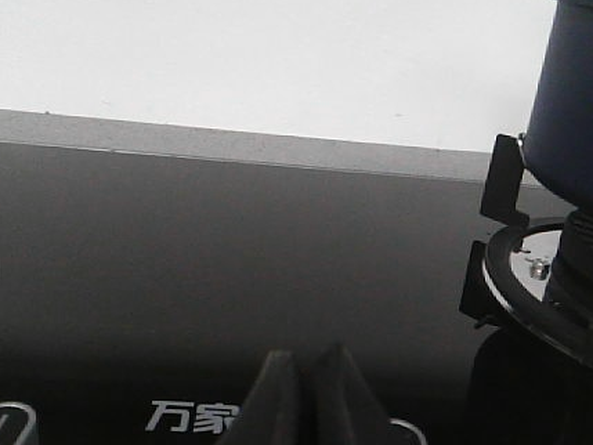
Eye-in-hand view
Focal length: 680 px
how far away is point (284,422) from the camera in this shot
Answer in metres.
0.09 m
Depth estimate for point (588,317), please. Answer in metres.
0.29 m
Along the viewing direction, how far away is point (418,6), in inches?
21 in
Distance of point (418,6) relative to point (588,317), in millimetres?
316 mm
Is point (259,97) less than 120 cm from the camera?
yes
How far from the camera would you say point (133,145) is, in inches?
20 in
